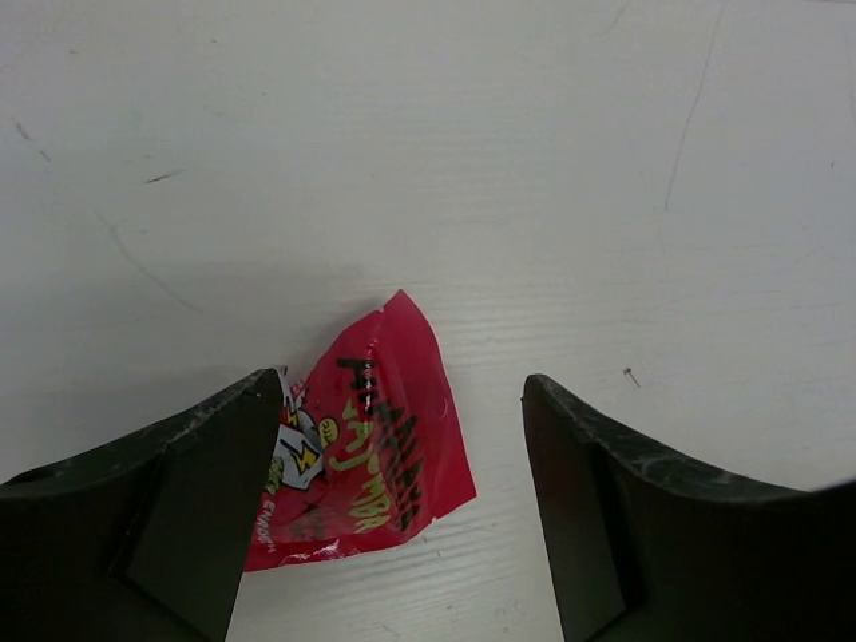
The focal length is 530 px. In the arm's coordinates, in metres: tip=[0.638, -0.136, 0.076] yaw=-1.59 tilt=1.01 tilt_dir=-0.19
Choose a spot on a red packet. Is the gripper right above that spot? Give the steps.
Red packet: pixel (369, 464)
Where the gripper would land: (390, 384)
Error right in the picture: about -0.007 m
Error up in the picture: about -0.023 m
Picture right, in the arm's axes = (cos(yaw), sin(yaw)) = (cos(-1.59), sin(-1.59)) = (-0.019, -1.000)
Picture up, in the arm's axes = (-sin(yaw), cos(yaw)) = (1.000, -0.019)
Move = error right * picture right + error up * picture up = -0.007 * (-0.019, -1.000) + (-0.023) * (1.000, -0.019) = (-0.023, 0.007) m
Goal = tip + move = (0.638, -0.136) + (-0.023, 0.007) = (0.615, -0.129) m
Distance to move = sqrt((-0.023)^2 + 0.007^2) = 0.024 m
Lined up (within 0.02 m)? 0.024 >= 0.02, so no
